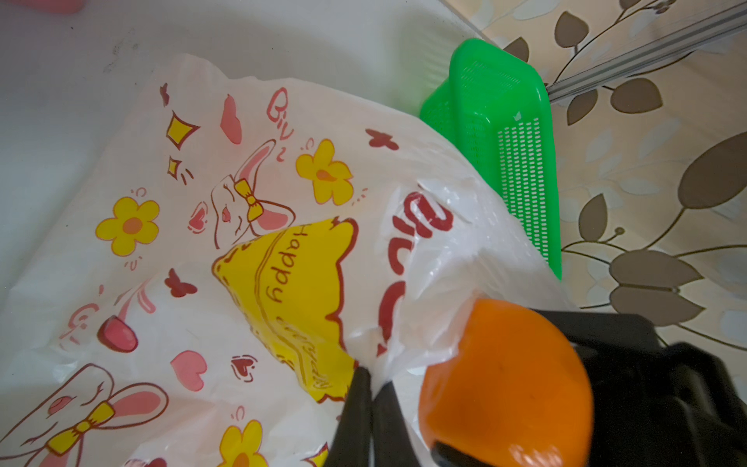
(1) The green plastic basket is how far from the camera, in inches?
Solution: Approximately 18.6 inches.
